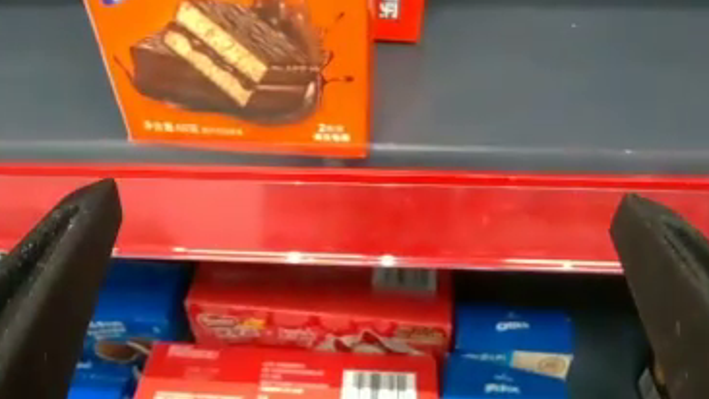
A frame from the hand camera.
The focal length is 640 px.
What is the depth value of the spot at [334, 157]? 26.7 cm
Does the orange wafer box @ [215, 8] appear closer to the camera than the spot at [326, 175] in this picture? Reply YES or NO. YES
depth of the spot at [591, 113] 28.5 cm
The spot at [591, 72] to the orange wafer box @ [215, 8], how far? 18.2 cm
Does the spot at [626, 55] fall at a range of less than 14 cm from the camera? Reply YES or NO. NO
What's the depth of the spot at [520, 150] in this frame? 26.6 cm
